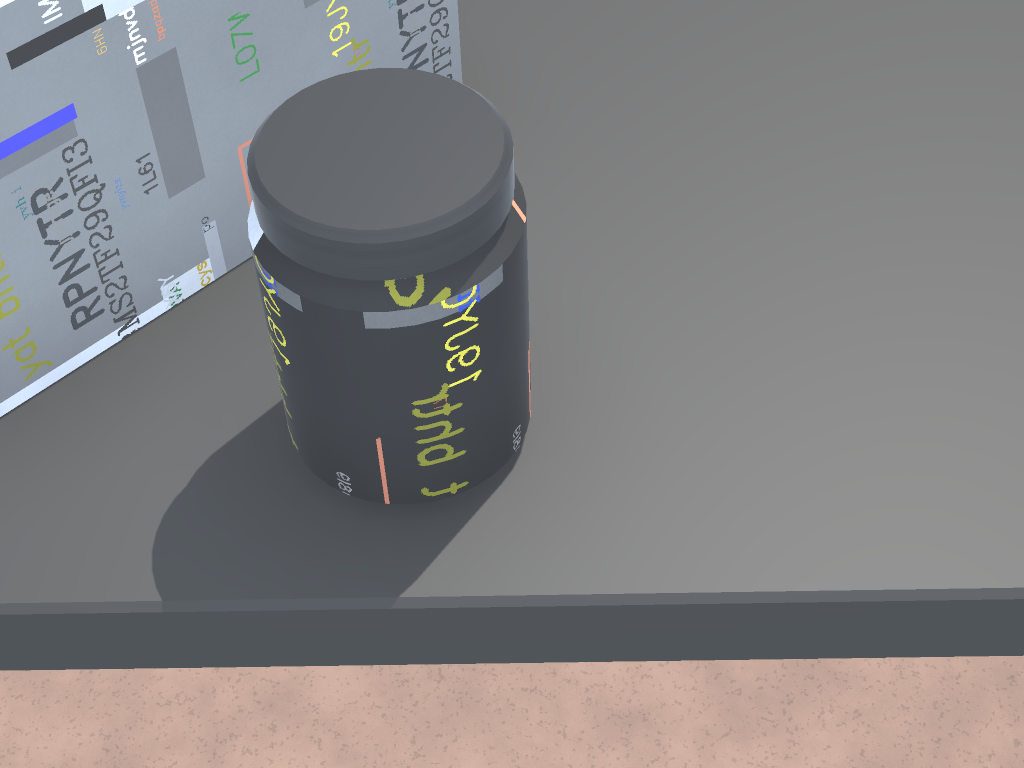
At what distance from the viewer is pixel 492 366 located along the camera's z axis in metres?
0.368

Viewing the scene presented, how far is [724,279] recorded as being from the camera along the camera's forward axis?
44.9cm

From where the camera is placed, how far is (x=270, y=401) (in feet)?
1.388

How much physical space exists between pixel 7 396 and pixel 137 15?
0.360 ft

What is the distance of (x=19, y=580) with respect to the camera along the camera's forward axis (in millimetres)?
386

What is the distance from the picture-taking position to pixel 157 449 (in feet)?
1.354

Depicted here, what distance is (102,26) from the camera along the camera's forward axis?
37.5 cm

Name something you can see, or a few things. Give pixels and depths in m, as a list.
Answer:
- jar [394,281]: 0.339 m

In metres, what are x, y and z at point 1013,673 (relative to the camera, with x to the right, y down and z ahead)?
(0.374, 0.216, 1.165)

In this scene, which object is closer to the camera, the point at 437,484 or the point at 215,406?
the point at 437,484

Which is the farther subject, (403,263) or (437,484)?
(437,484)

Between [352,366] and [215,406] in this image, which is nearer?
[352,366]

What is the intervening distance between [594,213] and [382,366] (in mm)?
137

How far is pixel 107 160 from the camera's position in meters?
0.399

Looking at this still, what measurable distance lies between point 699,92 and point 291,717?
76.7 centimetres

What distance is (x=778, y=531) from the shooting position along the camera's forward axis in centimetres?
39.0

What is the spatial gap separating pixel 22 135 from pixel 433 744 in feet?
2.724

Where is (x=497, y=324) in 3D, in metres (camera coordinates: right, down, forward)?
(-0.003, -0.014, 0.360)
